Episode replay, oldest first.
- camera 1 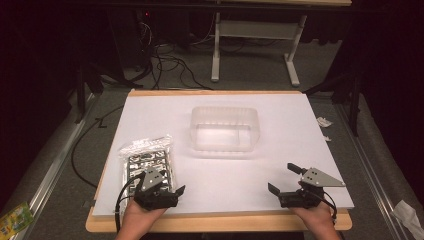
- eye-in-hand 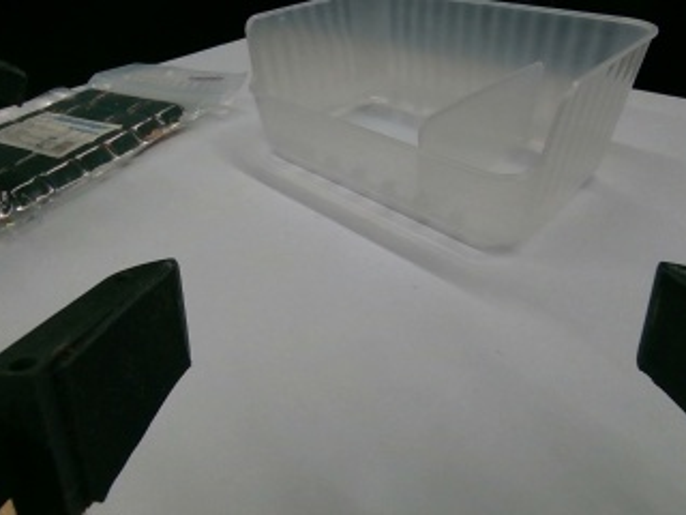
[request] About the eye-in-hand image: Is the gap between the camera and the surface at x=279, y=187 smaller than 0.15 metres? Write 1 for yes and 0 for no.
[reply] 0
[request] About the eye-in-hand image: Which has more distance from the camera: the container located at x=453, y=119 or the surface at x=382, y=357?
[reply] the container located at x=453, y=119
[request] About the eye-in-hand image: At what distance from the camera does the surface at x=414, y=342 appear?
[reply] 0.208 metres
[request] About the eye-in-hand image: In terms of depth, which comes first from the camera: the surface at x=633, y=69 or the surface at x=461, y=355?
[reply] the surface at x=461, y=355
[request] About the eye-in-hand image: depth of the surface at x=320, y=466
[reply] 0.168 metres
